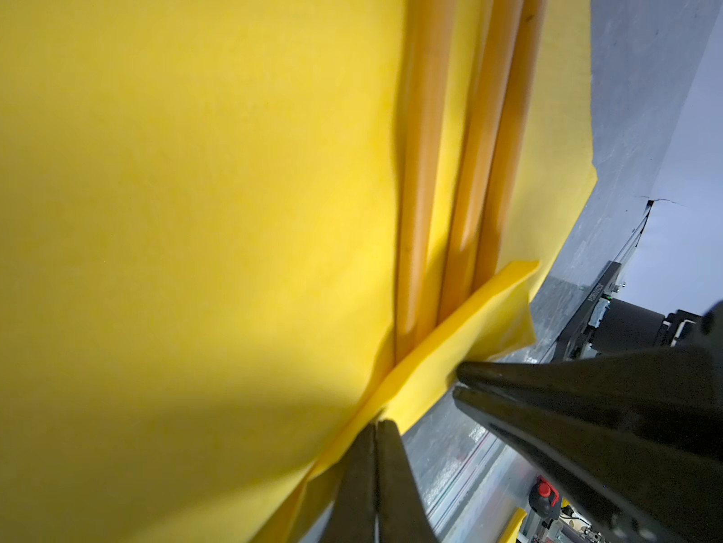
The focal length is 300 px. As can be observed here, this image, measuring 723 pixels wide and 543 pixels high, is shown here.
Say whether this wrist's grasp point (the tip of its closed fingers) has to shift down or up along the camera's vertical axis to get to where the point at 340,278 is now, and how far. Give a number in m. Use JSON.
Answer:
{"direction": "up", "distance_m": 0.048}

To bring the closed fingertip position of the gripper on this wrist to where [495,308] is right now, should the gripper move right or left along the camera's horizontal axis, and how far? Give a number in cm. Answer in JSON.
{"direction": "right", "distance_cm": 4.8}

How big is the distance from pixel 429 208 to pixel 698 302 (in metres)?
0.766

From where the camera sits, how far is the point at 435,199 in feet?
0.268

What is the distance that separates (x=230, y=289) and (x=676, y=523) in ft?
0.374

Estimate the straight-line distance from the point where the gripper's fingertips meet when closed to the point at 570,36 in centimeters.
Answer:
14.6

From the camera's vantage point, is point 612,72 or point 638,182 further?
point 638,182

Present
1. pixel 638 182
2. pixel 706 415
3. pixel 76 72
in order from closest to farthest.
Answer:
pixel 76 72, pixel 706 415, pixel 638 182

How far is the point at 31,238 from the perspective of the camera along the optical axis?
35 mm

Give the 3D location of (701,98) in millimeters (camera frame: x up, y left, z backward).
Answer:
(227, -478, -411)

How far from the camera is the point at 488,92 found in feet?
0.253

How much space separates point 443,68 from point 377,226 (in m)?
0.032

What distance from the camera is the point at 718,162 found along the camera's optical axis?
1.407 ft

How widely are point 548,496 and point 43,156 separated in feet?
2.373

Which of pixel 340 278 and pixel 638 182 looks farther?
pixel 638 182

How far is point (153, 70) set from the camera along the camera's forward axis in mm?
37

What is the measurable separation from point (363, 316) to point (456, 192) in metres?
0.043

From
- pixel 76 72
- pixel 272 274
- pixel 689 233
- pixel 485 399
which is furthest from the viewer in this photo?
pixel 689 233

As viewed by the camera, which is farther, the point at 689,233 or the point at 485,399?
the point at 689,233

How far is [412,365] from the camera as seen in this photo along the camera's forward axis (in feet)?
0.302

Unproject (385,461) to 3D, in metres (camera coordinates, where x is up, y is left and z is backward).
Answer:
(-0.044, -0.006, -0.076)

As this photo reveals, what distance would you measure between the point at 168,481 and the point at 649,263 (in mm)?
771

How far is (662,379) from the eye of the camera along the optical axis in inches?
3.54

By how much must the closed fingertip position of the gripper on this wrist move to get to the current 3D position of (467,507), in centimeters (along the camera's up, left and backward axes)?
(-12.0, -8.0, -14.0)

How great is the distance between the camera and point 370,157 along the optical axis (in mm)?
61

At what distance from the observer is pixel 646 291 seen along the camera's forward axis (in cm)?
58.9

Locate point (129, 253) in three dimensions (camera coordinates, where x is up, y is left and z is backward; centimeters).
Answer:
(0.2, 3.1, -4.1)
